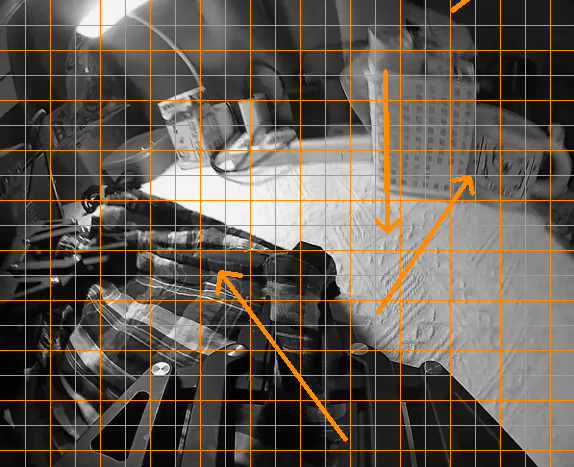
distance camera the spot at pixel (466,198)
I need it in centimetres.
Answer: About 18.7 centimetres
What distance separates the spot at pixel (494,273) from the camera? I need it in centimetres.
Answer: About 12.7 centimetres
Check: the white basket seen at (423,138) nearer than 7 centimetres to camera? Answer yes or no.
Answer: No
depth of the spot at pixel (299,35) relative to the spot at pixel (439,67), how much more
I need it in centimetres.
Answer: About 9.5 centimetres
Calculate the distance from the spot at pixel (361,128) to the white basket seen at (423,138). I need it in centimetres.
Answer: About 12.5 centimetres
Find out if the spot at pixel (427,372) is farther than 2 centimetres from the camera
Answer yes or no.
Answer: Yes
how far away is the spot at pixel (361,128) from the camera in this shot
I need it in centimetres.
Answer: About 27.9 centimetres
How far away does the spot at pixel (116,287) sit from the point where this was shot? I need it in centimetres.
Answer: About 13.8 centimetres
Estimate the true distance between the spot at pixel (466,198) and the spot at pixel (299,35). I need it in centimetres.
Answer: About 25.9 centimetres
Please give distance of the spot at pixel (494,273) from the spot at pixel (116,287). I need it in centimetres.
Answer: About 27.5 centimetres
